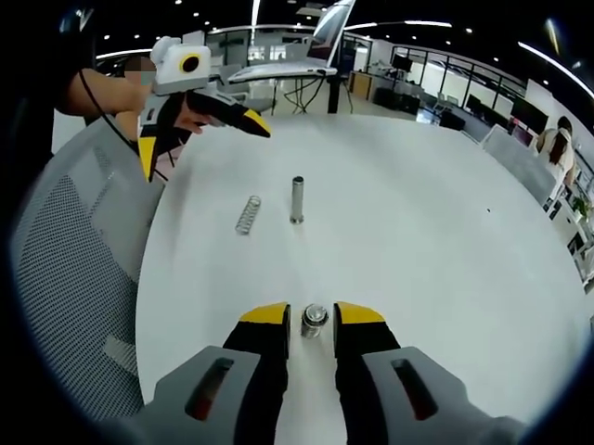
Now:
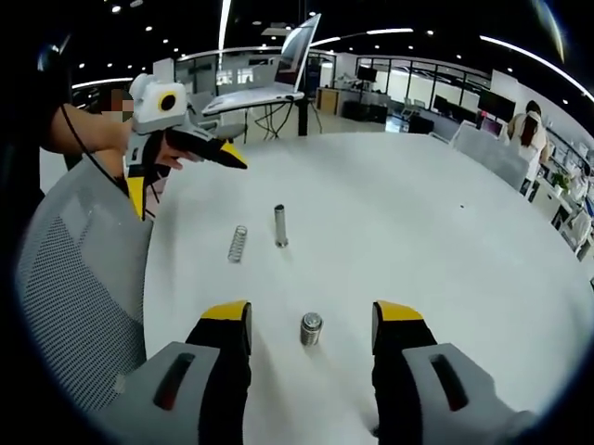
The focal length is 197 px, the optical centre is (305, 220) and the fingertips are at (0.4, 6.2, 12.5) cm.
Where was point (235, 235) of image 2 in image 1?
[247, 206]
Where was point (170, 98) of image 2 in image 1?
[193, 60]
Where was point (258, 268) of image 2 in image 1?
[268, 243]
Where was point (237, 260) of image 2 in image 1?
[245, 233]
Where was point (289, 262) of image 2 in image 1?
[301, 241]
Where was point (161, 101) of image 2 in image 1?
[182, 62]
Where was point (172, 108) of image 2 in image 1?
[194, 70]
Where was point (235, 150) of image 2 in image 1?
[259, 117]
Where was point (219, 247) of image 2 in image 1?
[229, 216]
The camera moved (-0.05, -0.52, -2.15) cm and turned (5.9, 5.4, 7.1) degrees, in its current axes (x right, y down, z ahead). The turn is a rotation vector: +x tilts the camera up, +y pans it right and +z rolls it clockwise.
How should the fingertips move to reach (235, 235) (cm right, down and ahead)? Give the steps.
Match in image 1: (247, 206)
Lens distortion: small
With the camera's turn undone = (247, 206) rotated by (-5.9, -5.4, -7.1) degrees = (226, 235)
Shift in x = 226 - 235 = -9 px, too small to triangulate
Estimated depth ≈ 24.7 cm
Right of the camera ≈ -9.2 cm
Down from the camera ≈ 2.1 cm
From the fingertips = (right, down, depth) - fingertips = (-9.2, 2.1, 24.7) - (0.4, 6.2, 12.5) = (-9.6, -4.1, 12.2) cm
Between the fingers? no
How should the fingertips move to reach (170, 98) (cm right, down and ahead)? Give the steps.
Match in image 1: (193, 60)
Lens distortion: too large to triangulate
Estimated depth ≈ 15.7 cm
Right of the camera ≈ -15.8 cm
Down from the camera ≈ -14.3 cm
From the fingertips = (right, down, depth) - fingertips = (-15.8, -14.3, 15.7) - (0.4, 6.2, 12.5) = (-16.2, -20.5, 3.2) cm
Between the fingers? no
